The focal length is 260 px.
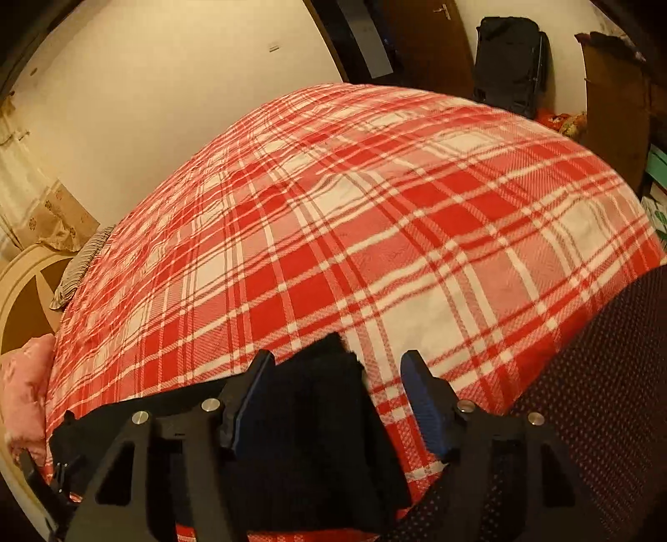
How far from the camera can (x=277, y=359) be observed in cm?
17.8

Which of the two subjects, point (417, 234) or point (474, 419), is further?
point (417, 234)

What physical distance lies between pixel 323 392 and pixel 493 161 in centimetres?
25.8

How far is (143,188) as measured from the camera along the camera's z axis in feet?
5.105

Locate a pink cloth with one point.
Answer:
[21,392]

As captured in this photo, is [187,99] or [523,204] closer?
[523,204]

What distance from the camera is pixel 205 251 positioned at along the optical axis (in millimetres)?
313

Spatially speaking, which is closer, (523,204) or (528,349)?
(528,349)

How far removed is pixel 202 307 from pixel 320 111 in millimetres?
560

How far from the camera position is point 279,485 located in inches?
4.41

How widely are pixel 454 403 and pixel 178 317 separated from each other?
0.284m

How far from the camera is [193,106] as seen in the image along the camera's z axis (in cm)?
142.4

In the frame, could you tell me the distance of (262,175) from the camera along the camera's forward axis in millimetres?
398

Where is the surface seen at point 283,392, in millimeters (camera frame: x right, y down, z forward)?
(-33, 65, 148)

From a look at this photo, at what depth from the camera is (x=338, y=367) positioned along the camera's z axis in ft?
0.505

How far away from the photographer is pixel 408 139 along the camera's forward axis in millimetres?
280

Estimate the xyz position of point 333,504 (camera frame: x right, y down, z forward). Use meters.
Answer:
(-0.001, 0.116, 0.100)

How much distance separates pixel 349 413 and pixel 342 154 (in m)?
0.314
